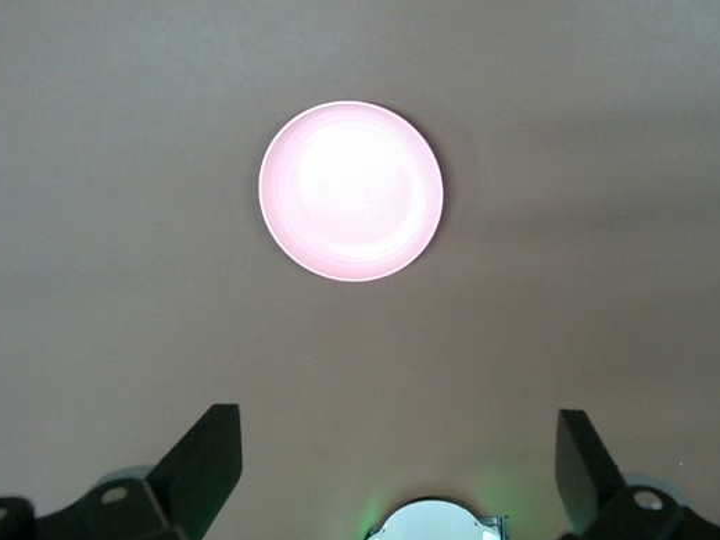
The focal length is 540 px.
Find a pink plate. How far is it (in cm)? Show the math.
Position in the image: (350, 176)
Edges: (260, 191), (441, 191)
Apparent span = 441 - 260 = 181 px
True span ≈ 19.6 cm
Distance from the camera = focal length · true span / apparent span = 540 · 19.6 / 181 = 58.5 cm
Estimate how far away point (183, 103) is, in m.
0.57
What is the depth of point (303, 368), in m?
0.67
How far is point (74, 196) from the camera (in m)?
0.60
